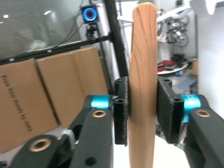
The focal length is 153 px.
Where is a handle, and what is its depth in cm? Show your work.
Location: (142, 87)
Opposite edges: (129, 85), (156, 85)
Size in the image = 156 - 129 = 27 px
Actual size ≈ 1.7 cm
Distance from the camera = focal length · actual size / size in the image = 153 · 1.7 / 27 = 9.6 cm
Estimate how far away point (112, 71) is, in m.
2.229
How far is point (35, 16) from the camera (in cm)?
233.7
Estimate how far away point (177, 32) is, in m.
2.939
